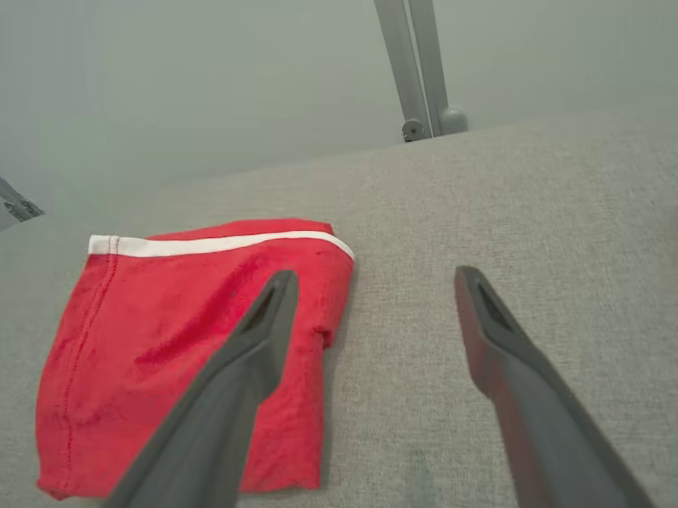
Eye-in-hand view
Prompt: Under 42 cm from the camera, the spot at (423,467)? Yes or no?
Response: yes

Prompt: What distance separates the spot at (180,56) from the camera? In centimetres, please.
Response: 64.4 cm

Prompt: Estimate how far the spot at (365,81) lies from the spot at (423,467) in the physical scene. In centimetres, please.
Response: 56.9 cm

